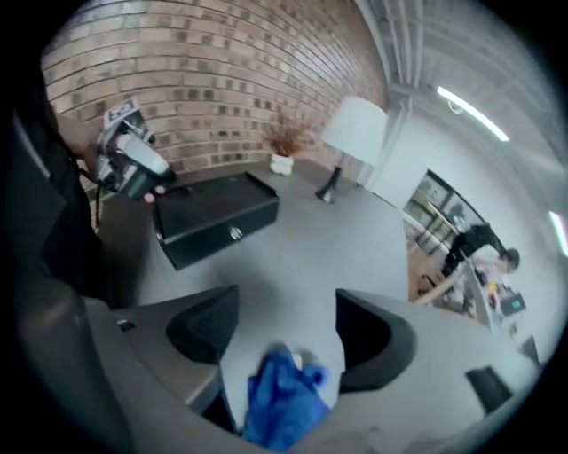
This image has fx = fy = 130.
Q1. Of the spot at pixel (x=276, y=183) and the spot at pixel (x=289, y=199), which one is farther from the camera?
A1. Between the spot at pixel (x=289, y=199) and the spot at pixel (x=276, y=183), the greater distance from the camera belongs to the spot at pixel (x=276, y=183).

Q2. Please report the distance between the lens and the spot at pixel (x=201, y=170). (Unit: centimetres)
A2. The camera sees the spot at pixel (x=201, y=170) at a depth of 48.3 centimeters.

Q3. Depth estimate for the spot at pixel (x=339, y=309), please. (Unit: centimetres)
A3. The photo places the spot at pixel (x=339, y=309) at a depth of 7.9 centimeters.

Q4. How much more remote from the camera is the spot at pixel (x=278, y=118) than the spot at pixel (x=326, y=315) in centimetres?
A4. The camera's distance to the spot at pixel (x=278, y=118) is greater than its distance to the spot at pixel (x=326, y=315) by 50.4 centimeters.

Q5. I'm wondering how far the spot at pixel (x=339, y=309) is from the spot at pixel (x=201, y=170). (Unit: centimetres)
A5. The spot at pixel (x=339, y=309) lies at a distance from the spot at pixel (x=201, y=170) of about 62.9 centimeters.

